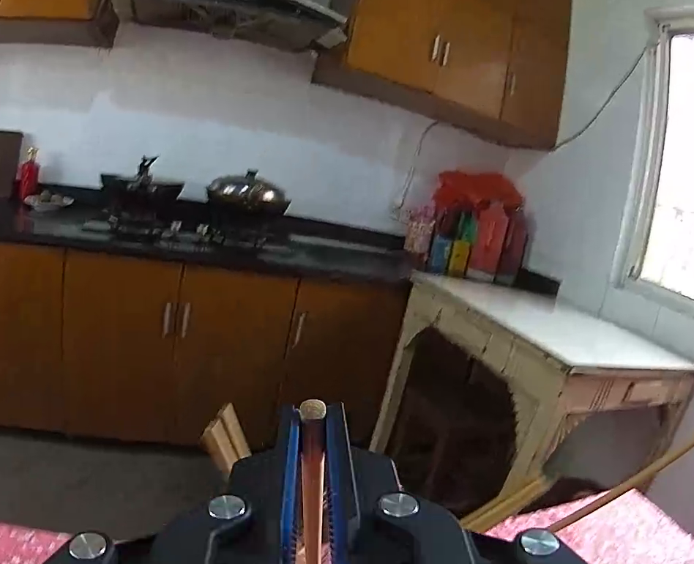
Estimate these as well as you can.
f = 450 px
What's the distance from my viewpoint to the spot at <50, 125>? Reply in plain English.
Answer: I'd say 1.49 metres.
Calculate the distance from the spot at <187, 340> to the spot at <282, 144>. Reply in plain English.
Answer: Roughly 0.96 metres in a straight line.
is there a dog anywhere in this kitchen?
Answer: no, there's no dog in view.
Estimate the camera's range to the point at <23, 221>. Reply in plain English.
Answer: About 1.21 metres from the camera.
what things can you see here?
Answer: there are wooden cabinets, a dark counter, a stove with pans, a range hood, a table with bottles and a red bag, a window, some wooden sticks and a black gripper.
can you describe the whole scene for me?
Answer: it's a kitchen with brown wooden cabinets above and below a dark countertop, where two pans sit on a stove. a worn table with a pale top stands in the corner by a bright window, with colourful containers and a red bag at its back. in the foreground a black gripper is holding a wooden stick over a pink patterned surface.
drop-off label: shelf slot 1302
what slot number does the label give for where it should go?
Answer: slot 1302
need distance the spot at <45, 417> to the point at <23, 221>
Reply in plain English.
Answer: The distance is about 0.67 metres.
